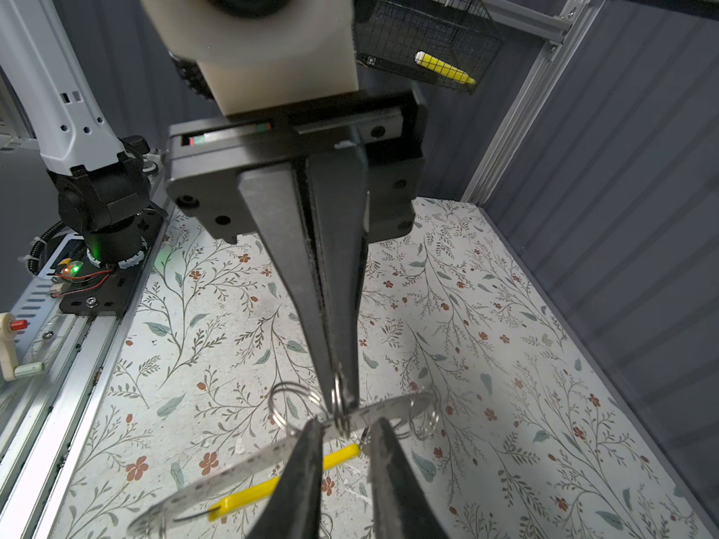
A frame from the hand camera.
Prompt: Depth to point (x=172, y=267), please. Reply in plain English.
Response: Point (x=172, y=267) has a depth from the camera of 44.8 centimetres.

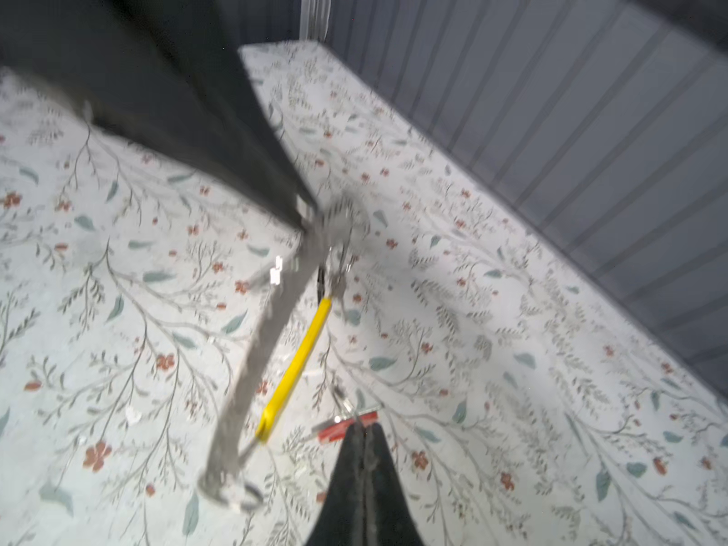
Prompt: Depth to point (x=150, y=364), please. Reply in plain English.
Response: Point (x=150, y=364) has a depth from the camera of 27.9 centimetres.

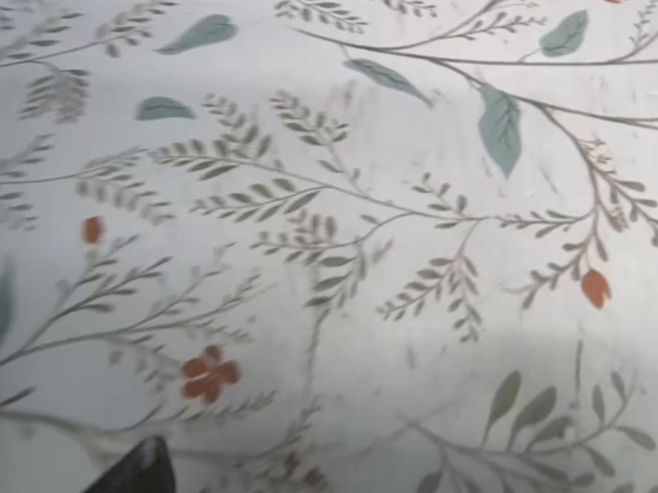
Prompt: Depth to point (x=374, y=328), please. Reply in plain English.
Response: Point (x=374, y=328) has a depth from the camera of 15.4 centimetres.

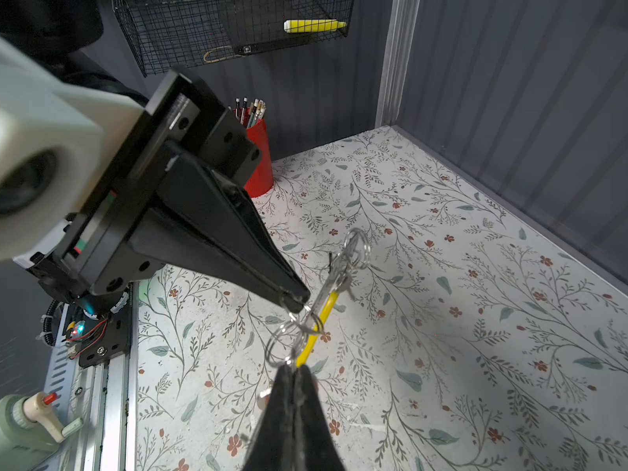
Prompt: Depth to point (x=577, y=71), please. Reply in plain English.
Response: Point (x=577, y=71) has a depth from the camera of 43.0 centimetres.

